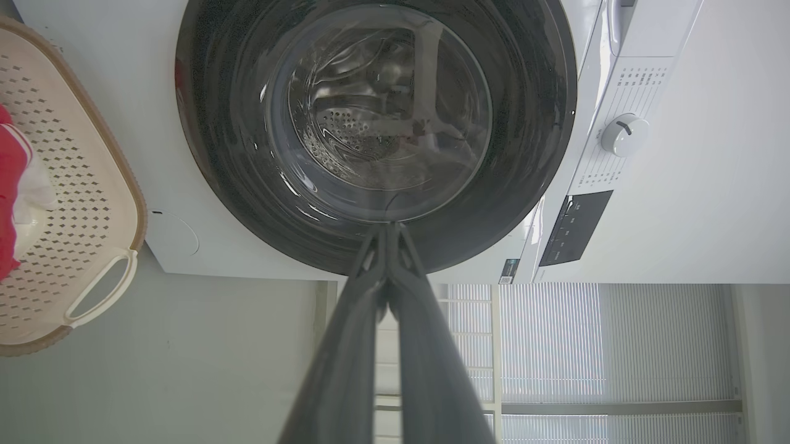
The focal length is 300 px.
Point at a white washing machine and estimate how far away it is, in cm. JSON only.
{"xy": [336, 116], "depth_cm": 45.6}
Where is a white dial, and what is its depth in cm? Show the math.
Location: (624, 137)
Edges: (614, 154), (636, 115)
Apparent span = sqrt((636 - 614)^2 + (154 - 115)^2) = 45 px
Actual span: about 5.8 cm
Distance from the camera = focal length * actual span / apparent span = 300 * 5.8 / 45 = 38.7 cm
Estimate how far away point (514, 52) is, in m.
0.335
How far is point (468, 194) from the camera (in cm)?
45.6
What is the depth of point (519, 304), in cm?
187.6
